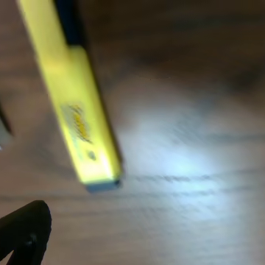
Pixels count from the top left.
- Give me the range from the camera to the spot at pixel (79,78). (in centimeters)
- 12.8 centimeters
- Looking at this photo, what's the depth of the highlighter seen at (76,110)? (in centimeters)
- 13.3 centimeters
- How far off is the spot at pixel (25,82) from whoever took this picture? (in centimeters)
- 14.7 centimeters
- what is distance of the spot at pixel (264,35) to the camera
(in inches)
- 4.5 inches
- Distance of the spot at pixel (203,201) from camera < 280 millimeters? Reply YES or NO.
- YES
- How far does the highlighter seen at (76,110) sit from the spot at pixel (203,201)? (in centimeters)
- 9.8 centimeters
